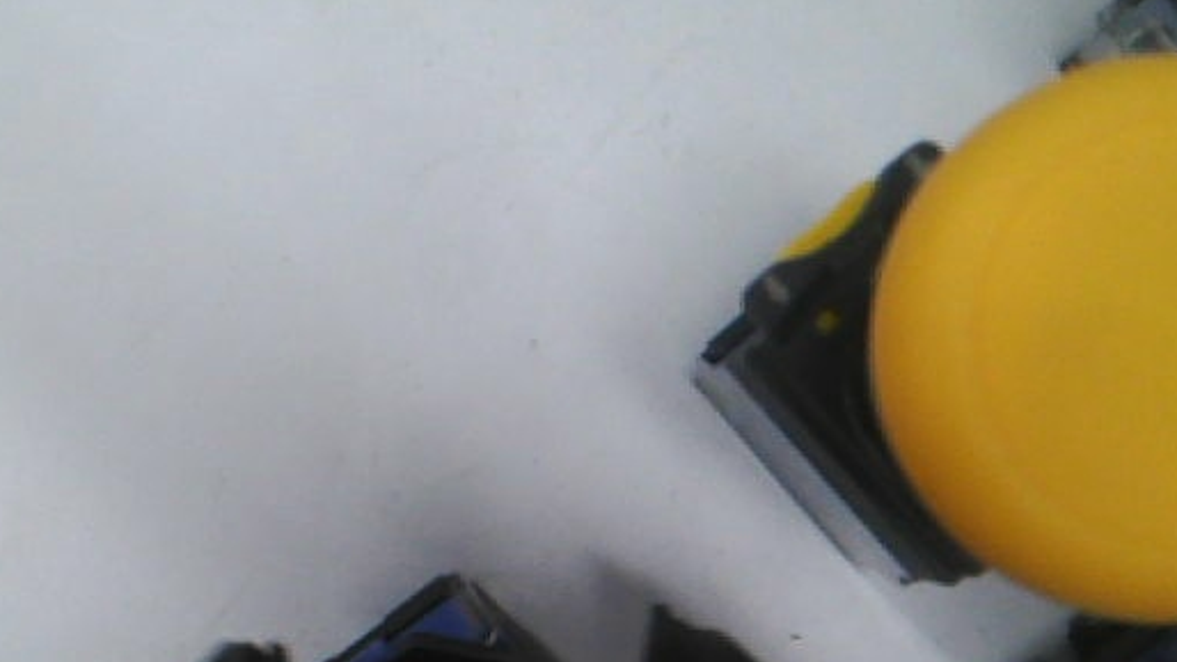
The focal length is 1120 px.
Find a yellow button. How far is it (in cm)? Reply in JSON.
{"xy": [1033, 310], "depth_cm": 7.5}
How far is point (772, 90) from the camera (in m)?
0.151
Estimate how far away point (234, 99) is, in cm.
15.5
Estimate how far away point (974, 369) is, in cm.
7.6
